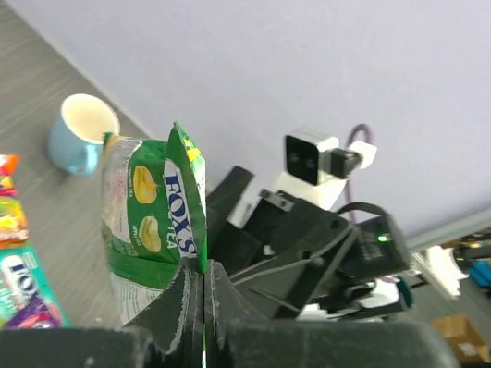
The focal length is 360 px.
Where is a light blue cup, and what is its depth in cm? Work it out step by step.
Position in the image: (86, 116)
Edges: (65, 169), (100, 99)
Size in pixels = √((100 − 65)² + (169 − 99)²) = 78 px
Physical size ≈ 11.7 cm
Depth = focal length × physical size ÷ size in pixels = 360 × 11.7 ÷ 78 = 54.0 cm
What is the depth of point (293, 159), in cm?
32.0
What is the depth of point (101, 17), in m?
0.63
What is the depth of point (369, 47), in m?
0.53
